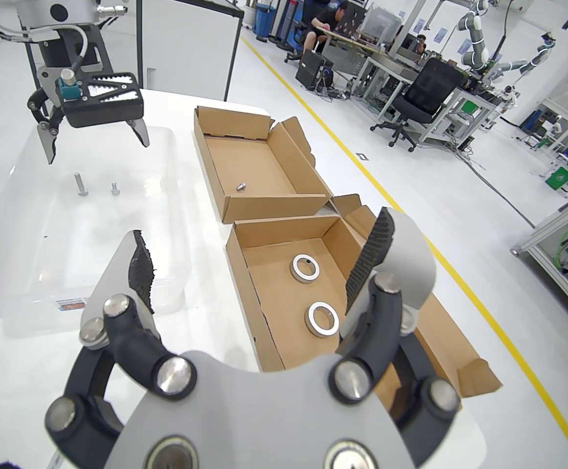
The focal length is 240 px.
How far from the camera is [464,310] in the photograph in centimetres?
165.3

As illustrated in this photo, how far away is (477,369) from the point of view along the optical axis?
423 millimetres

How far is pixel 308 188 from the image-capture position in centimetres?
54.2

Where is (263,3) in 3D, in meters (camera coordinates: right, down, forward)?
(-0.403, -4.612, 4.195)

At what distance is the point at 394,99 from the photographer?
3.063 metres

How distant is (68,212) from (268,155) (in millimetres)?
448

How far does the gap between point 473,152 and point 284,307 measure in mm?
5319

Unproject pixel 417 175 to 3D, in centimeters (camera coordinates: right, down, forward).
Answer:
(154.1, -68.6, 276.6)

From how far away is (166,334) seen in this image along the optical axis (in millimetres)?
287

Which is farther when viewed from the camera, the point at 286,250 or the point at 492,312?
the point at 492,312

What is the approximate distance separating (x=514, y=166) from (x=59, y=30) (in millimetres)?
6209

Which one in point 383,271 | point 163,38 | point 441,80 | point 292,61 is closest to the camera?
point 383,271

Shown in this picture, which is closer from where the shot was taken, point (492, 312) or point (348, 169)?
point (492, 312)

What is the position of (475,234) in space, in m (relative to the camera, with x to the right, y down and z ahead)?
(1.859, 0.009, 2.349)

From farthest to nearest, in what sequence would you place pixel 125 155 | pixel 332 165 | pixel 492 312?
1. pixel 332 165
2. pixel 492 312
3. pixel 125 155

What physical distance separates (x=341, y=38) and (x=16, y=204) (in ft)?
13.828

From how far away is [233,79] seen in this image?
2.764m

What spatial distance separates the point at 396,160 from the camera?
283.1 centimetres

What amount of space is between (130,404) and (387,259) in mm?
298

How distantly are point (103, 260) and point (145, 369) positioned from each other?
0.328m

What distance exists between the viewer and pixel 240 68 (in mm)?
3080

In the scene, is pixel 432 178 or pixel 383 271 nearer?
pixel 383 271

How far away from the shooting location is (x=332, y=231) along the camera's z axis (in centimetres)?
46.7
